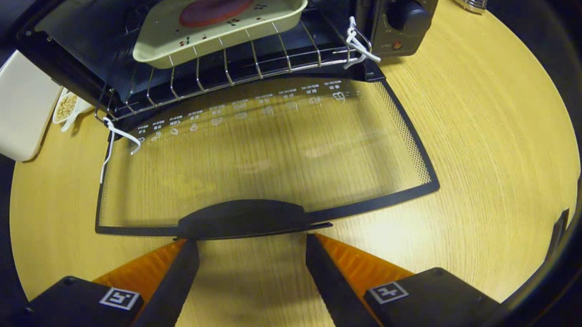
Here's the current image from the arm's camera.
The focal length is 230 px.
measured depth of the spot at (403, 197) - 18.0 centimeters
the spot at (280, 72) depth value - 16.9 centimeters
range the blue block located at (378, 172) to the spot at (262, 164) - blue block not visible
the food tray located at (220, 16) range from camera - 15.0 centimeters
